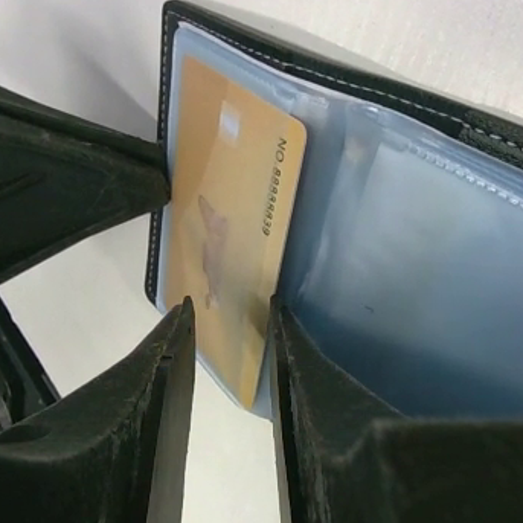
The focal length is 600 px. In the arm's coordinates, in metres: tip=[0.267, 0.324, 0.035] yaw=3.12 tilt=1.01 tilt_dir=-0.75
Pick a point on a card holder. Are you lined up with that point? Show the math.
Card holder: pixel (476, 288)
Where the gripper would land if lowered vertically: (262, 308)
Offset right in the picture: about 0.057 m
Offset up in the picture: about 0.020 m
Picture right, in the arm's axes = (cos(yaw), sin(yaw)) = (cos(3.12), sin(3.12)) = (-1.000, 0.022)
Picture up, in the arm's axes = (-sin(yaw), cos(yaw)) = (-0.022, -1.000)
Move = offset right * picture right + offset up * picture up = 0.057 * (-1.000, 0.022) + 0.020 * (-0.022, -1.000) = (-0.057, -0.019) m
New position = tip + move = (0.267, 0.324) + (-0.057, -0.019) = (0.210, 0.305) m
Distance to move = sqrt((-0.057)^2 + (-0.019)^2) = 0.060 m
Lined up (within 0.02 m)? 0.060 >= 0.02, so no
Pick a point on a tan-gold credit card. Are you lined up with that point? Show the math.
Tan-gold credit card: pixel (240, 151)
Where the gripper would land if lowered vertically: (262, 308)
Offset right in the picture: about -0.007 m
Offset up in the picture: about 0.040 m
Picture right, in the arm's axes = (cos(yaw), sin(yaw)) = (cos(3.12), sin(3.12)) = (-1.000, 0.022)
Picture up, in the arm's axes = (-sin(yaw), cos(yaw)) = (-0.022, -1.000)
Move = offset right * picture right + offset up * picture up = -0.007 * (-1.000, 0.022) + 0.040 * (-0.022, -1.000) = (0.006, -0.040) m
New position = tip + move = (0.267, 0.324) + (0.006, -0.040) = (0.273, 0.284) m
Distance to move = sqrt(0.006^2 + (-0.040)^2) = 0.040 m
Lined up (within 0.02 m)? 0.040 >= 0.02, so no
